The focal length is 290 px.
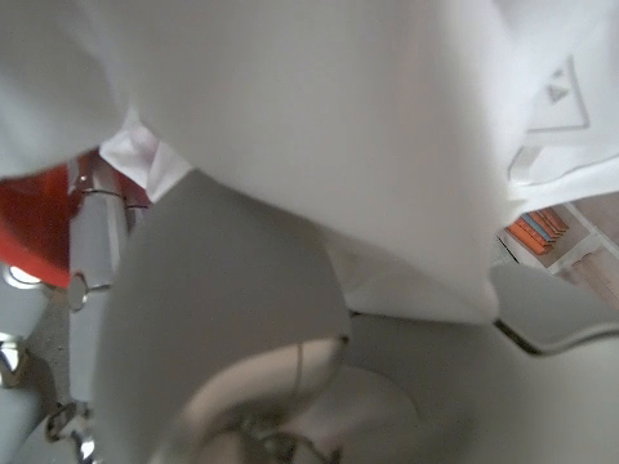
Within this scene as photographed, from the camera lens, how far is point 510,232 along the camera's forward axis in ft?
2.344

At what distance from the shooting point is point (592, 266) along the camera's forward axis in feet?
1.794

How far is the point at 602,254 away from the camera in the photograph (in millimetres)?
519

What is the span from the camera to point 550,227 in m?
0.606

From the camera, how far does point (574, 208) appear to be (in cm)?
54.2
